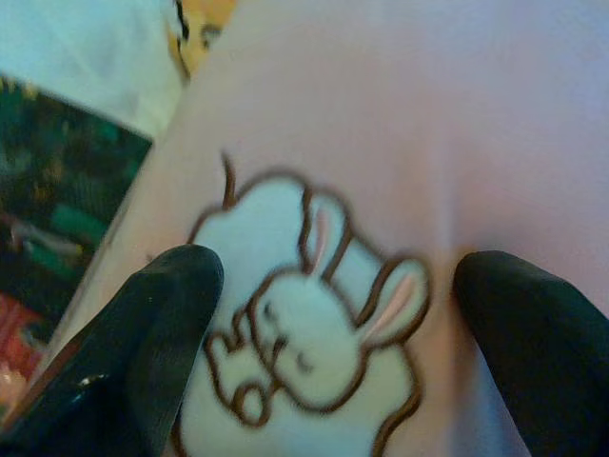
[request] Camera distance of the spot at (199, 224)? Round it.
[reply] Roughly 0.11 metres.
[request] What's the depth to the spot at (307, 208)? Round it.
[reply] Roughly 0.11 metres.
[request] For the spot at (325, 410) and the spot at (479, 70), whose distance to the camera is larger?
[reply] The spot at (479, 70).
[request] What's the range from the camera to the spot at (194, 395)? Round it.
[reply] Roughly 0.09 metres.
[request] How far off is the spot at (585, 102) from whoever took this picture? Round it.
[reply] Roughly 0.11 metres.
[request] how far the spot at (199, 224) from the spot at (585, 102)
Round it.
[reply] Roughly 0.12 metres.
